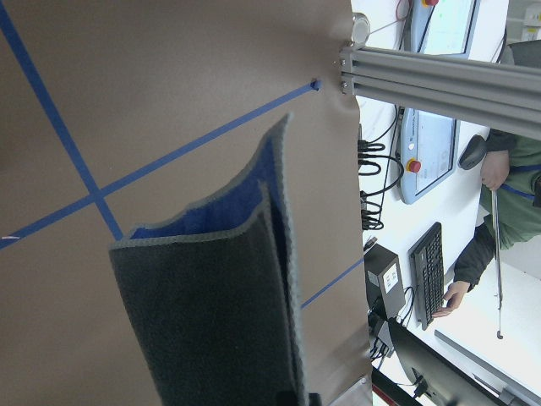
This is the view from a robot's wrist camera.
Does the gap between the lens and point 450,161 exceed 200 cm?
No.

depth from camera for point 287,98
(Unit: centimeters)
53.9 cm.

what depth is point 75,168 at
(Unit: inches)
15.8 in.

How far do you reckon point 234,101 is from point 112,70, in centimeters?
15.0 cm.

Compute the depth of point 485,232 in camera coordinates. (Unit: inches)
60.1 in.

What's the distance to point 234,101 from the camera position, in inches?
19.3 in.

